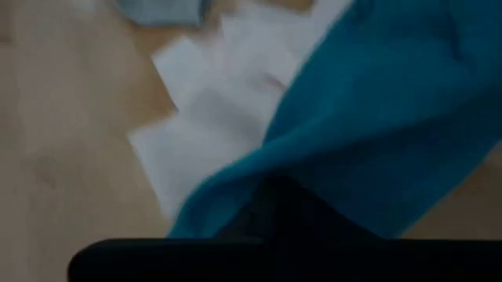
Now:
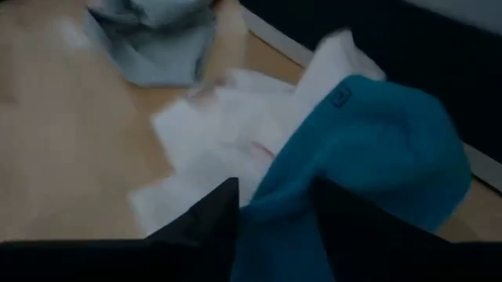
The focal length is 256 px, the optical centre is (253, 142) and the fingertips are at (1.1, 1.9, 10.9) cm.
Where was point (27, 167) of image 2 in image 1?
[26, 109]
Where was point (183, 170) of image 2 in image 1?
[185, 107]
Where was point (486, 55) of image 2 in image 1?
out of view
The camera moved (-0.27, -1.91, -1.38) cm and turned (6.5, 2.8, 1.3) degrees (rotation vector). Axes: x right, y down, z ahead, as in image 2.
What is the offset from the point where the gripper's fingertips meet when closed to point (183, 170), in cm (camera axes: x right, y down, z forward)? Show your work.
Same point in image 1: (185, 107)
Lens distortion: small
Without the rotation = (185, 107) rotated by (-6.5, -2.8, -1.3) degrees = (172, 138)
Parallax in y = 138 − 170 = -32 px
Pixels from centre = 138 − 142 = -4 px
Depth = (focal length × move down − pixels from centre × move ahead) ÷ parallax = (256 × (-1.91) − (-4) × (-1.38)) ÷ (-32) = (-488.96 − 5.52) ÷ (-32) = -494.48 ÷ (-32) = 15.5 cm
Right of the camera = (x − centre x) × depth ÷ focal length = (183 − 253) × 15.5 ÷ 256 = -4.2 cm
Down from the camera = (y − centre y) × depth ÷ focal length = (170 − 142) × 15.5 ÷ 256 = 1.7 cm
From the fingertips = (right, down, depth) − fingertips = (-4.2, 1.7, 15.5) − (1.1, 1.9, 10.9) = (-5.3, -0.2, 4.6) cm
Would the fingertips close on that exact spot? no
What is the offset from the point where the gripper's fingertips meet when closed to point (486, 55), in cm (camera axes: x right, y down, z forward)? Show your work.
Same point in image 1: out of view, so can't triangulate
Estimated depth ≈ 9.5 cm
Right of the camera ≈ 8.8 cm
Down from the camera ≈ -3.3 cm
From the fingertips = (right, down, depth) − fingertips = (8.8, -3.3, 9.5) − (1.1, 1.9, 10.9) = (7.7, -5.2, -1.4) cm
Would the fingertips close on that exact spot? no
